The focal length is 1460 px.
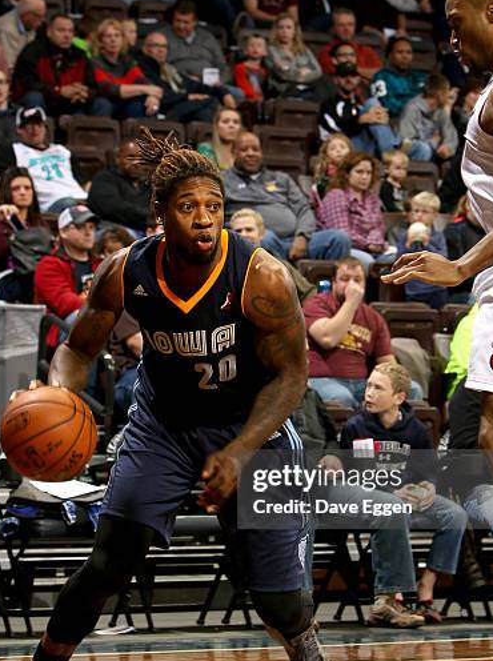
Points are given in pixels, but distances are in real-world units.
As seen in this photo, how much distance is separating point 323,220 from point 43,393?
664 centimetres

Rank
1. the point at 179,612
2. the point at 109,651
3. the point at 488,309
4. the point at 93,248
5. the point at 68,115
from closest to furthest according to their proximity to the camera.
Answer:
the point at 488,309 → the point at 109,651 → the point at 179,612 → the point at 93,248 → the point at 68,115

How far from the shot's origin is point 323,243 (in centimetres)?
1007

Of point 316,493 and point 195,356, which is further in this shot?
point 316,493

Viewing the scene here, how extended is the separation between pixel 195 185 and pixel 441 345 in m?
5.43

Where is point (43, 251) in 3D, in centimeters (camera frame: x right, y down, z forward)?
(-127, -50, 916)

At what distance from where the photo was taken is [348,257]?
9.30m

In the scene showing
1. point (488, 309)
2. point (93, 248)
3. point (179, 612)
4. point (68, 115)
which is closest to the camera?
point (488, 309)

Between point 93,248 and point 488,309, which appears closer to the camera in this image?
point 488,309

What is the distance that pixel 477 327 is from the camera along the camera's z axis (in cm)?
426

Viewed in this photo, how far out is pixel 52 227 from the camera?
10158mm

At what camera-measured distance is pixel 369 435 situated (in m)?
7.76

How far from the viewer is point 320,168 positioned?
37.3 feet

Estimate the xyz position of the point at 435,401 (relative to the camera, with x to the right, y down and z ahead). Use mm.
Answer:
(1223, 462, 9438)

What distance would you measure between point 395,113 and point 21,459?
1042cm

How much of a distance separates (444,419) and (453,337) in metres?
0.57

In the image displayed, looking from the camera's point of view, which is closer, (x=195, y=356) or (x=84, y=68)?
(x=195, y=356)

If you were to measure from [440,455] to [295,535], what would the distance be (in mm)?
3547

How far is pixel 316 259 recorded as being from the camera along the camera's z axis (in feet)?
33.3

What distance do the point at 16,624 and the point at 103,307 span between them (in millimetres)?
3397

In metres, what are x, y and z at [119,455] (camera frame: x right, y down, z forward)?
(-0.40, 0.39, 4.62)

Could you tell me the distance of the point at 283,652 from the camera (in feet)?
21.2

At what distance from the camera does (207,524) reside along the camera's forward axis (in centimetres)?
734
